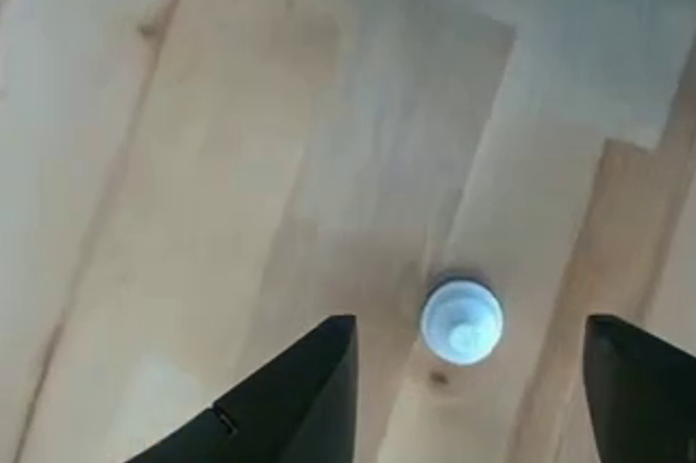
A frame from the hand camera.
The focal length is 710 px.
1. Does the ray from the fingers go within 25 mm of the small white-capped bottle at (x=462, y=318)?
yes
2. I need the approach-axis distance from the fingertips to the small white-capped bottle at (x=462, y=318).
33 mm
